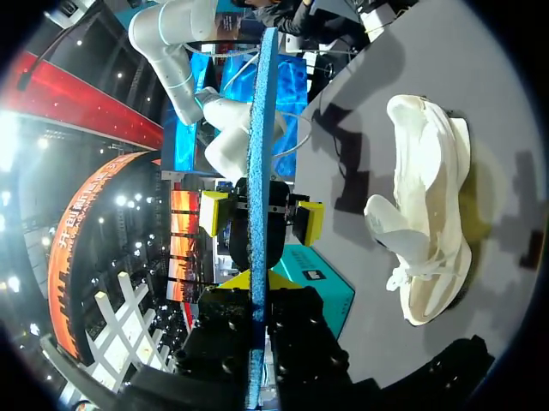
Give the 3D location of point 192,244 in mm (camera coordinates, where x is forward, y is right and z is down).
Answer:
(6130, -2765, 1448)

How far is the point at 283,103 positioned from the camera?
2.078 m

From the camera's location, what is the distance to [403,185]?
16.8 cm

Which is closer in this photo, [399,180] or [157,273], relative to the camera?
[399,180]

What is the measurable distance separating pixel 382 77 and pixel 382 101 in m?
0.060

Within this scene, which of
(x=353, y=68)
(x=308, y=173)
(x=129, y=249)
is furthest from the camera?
(x=129, y=249)

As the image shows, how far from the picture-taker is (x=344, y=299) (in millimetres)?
362

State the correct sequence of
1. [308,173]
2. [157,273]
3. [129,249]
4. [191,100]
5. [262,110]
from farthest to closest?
1. [157,273]
2. [129,249]
3. [308,173]
4. [191,100]
5. [262,110]

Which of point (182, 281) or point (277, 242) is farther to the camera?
point (182, 281)

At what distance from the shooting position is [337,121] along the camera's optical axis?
1.590ft

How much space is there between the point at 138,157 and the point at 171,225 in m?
2.764

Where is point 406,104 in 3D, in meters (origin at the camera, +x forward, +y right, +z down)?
(0.125, 0.143, -0.105)

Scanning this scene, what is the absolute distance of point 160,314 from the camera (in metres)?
5.314

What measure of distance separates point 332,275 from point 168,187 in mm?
6659

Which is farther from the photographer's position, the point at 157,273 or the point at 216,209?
the point at 157,273

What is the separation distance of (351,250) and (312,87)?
106.83 inches

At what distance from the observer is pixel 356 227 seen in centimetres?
39.9

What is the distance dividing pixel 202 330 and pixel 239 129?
35.5 centimetres

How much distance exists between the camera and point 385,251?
28.8 cm

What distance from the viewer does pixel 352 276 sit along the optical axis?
15.33 inches

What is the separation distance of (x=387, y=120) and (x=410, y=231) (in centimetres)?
29.0

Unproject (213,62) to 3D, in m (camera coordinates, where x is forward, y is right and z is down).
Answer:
(2.056, -0.844, -2.178)

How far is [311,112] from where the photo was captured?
2.256 ft
